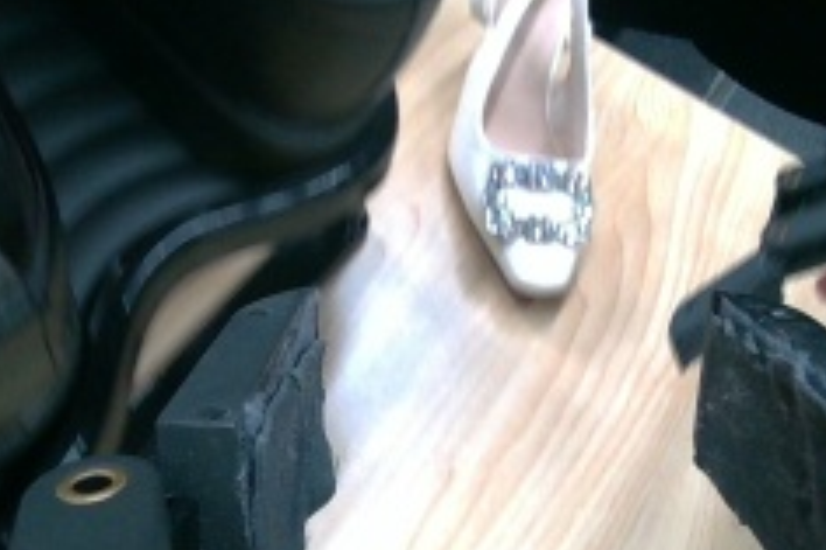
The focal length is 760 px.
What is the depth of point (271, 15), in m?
0.21
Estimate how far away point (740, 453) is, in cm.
9.4
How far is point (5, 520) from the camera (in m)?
0.20
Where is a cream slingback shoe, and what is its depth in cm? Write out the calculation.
Location: (523, 127)
Endpoints: (461, 101), (590, 115)
Apparent size = √((590 - 461)² + (115 - 101)²) = 130 px
Physical size ≈ 7.3 cm
Distance from the camera = focal length × physical size / apparent size = 760 × 7.3 / 130 = 42.7 cm
